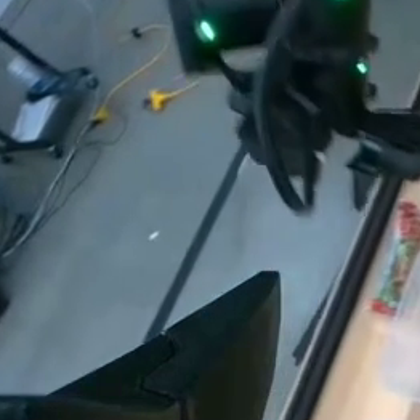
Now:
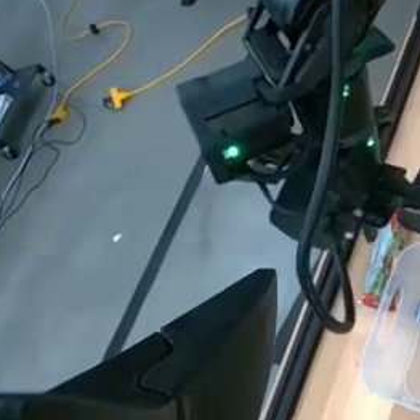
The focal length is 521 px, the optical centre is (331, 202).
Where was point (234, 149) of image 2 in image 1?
moved
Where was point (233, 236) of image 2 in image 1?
[265, 236]
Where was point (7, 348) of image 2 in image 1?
[48, 339]
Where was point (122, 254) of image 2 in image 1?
[158, 249]
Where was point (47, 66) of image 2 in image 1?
[91, 69]
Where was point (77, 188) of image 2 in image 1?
[117, 186]
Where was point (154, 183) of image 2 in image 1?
[190, 183]
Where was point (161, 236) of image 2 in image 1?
[195, 234]
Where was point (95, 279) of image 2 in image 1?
[132, 275]
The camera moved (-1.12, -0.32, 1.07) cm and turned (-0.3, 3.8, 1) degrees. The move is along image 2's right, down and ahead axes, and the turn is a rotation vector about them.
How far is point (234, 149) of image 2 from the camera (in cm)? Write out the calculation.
In image 1: it moved, so can't triangulate
Depth: about 36.3 cm
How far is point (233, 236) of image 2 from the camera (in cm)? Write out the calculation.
In image 1: (265, 236)
Lens distortion: small
Corrected for the turn = (265, 236) rotated by (0.3, -3.8, -1) degrees = (230, 235)
Disparity in x = 230 - 233 = -3 px, too small to triangulate
Depth: about 181.0 cm
